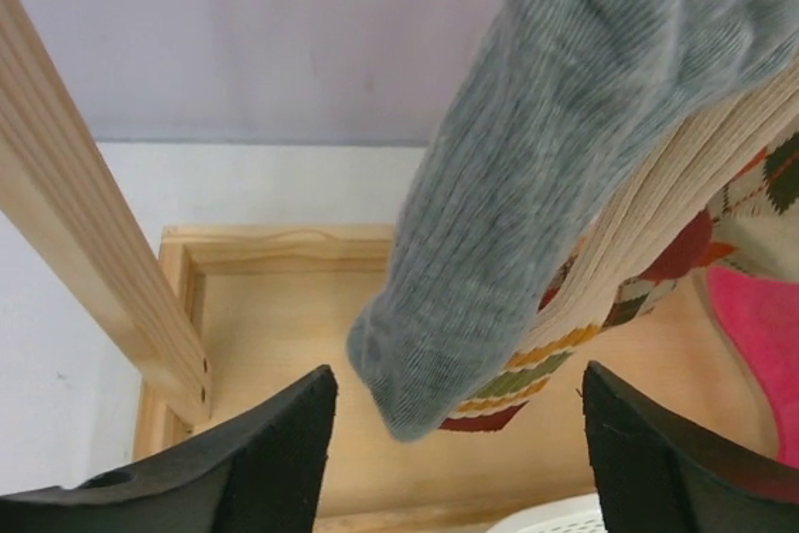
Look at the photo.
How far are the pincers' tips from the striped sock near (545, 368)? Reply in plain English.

The distance from the fingertips to the striped sock near (545, 368) is 0.144 m.

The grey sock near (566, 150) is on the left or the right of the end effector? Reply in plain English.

The side of the gripper that the grey sock near (566, 150) is on is the right.

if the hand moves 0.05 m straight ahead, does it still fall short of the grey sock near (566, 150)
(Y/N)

N

